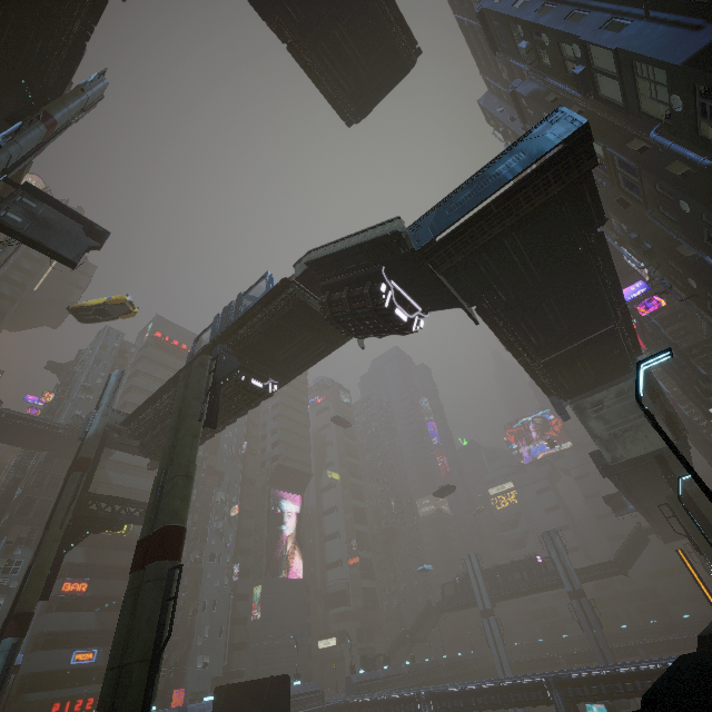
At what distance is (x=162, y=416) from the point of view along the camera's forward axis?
24312 millimetres

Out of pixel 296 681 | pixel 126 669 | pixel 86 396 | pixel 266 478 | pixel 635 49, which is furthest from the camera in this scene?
pixel 266 478

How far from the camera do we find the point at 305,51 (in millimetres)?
20281

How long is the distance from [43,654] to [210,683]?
68.0ft

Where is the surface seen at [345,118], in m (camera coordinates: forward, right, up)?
(23.53, -0.70, 15.70)

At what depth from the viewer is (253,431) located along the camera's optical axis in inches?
2913

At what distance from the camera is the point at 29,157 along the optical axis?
16828 millimetres

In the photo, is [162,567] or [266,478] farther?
[266,478]

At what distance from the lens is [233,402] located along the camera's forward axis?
71.8 feet

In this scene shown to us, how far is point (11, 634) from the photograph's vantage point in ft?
61.0

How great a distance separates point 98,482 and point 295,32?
51043 millimetres

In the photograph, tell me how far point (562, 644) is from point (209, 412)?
103170 millimetres

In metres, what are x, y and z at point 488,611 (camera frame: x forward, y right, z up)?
(56.62, 21.15, -40.61)

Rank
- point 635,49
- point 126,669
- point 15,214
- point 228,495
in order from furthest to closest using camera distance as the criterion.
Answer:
point 228,495, point 15,214, point 635,49, point 126,669

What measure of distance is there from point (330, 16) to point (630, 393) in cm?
2877

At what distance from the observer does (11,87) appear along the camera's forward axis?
1981 cm

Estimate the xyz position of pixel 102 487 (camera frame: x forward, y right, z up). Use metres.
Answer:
(44.75, -31.81, -16.57)

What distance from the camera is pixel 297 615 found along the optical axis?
2259 inches

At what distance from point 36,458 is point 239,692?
132 ft

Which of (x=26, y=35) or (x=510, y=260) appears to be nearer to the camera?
(x=510, y=260)

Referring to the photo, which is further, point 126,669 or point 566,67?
point 566,67

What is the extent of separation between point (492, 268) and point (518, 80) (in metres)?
22.7

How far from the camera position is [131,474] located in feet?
158
